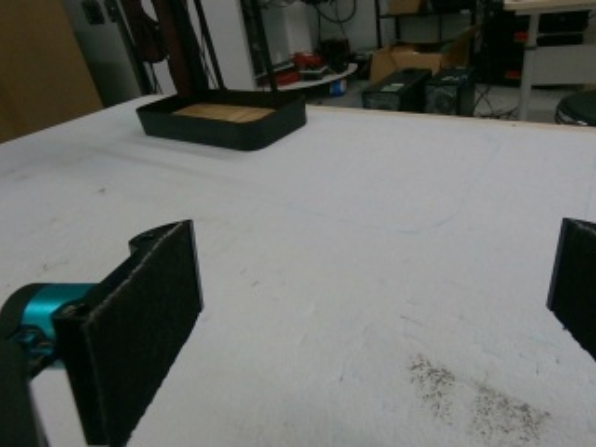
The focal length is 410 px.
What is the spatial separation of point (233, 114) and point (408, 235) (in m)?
0.323

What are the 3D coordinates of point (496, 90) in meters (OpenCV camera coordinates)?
(1.288, -0.865, 2.519)

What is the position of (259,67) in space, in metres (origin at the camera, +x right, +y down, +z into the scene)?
(-0.216, -0.901, 2.366)

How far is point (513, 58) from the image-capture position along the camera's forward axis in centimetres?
243.8

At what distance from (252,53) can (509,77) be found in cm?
162.9

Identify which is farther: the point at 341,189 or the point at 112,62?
the point at 112,62

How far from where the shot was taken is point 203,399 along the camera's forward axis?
170 millimetres

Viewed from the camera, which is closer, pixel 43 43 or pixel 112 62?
pixel 43 43

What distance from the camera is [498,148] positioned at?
326mm

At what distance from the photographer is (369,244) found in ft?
0.792

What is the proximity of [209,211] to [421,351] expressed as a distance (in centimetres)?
19.6

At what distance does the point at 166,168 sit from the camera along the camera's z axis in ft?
1.321

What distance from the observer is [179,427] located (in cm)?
16.2

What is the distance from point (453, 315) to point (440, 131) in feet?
0.786

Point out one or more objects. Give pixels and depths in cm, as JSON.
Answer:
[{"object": "distant tray", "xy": [224, 125], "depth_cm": 40.8}]

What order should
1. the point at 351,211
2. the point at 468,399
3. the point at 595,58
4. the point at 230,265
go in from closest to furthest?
the point at 468,399 < the point at 230,265 < the point at 351,211 < the point at 595,58

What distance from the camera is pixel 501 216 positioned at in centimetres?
24.3

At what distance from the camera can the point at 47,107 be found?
1665mm
